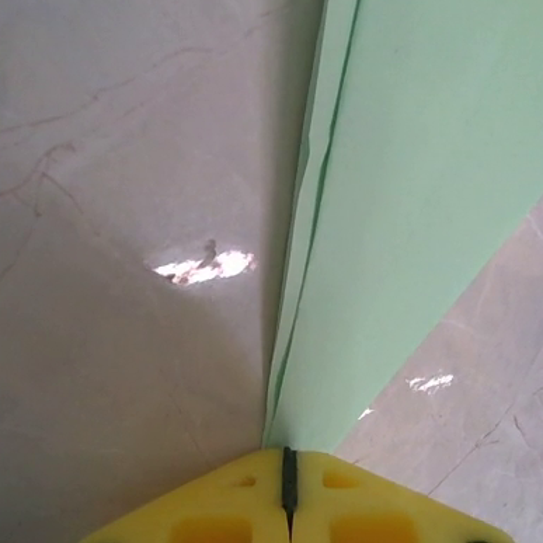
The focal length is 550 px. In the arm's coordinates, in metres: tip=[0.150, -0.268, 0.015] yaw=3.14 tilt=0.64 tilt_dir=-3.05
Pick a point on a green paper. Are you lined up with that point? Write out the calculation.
Green paper: pixel (491, 49)
Going straight down, the gripper lands at: (279, 473)
Gap right in the picture ≈ 0.042 m
Gap up in the picture ≈ 0.068 m
Picture right, in the arm's axes = (cos(yaw), sin(yaw)) = (cos(3.14), sin(3.14)) = (-1.000, 0.002)
Picture up, in the arm's axes = (-sin(yaw), cos(yaw)) = (-0.002, -1.000)
Move = gap right · picture right + gap up · picture up = 0.042 · (-1.000, 0.002) + 0.068 · (-0.002, -1.000) = (-0.042, -0.068) m
Target = tip + move = (0.150, -0.268) + (-0.042, -0.068) = (0.108, -0.336) m
Length of the move = √((-0.042)² + (-0.068)²) = 0.080 m
Lined up (within 0.02 m)? 0.080 ≥ 0.02, so no
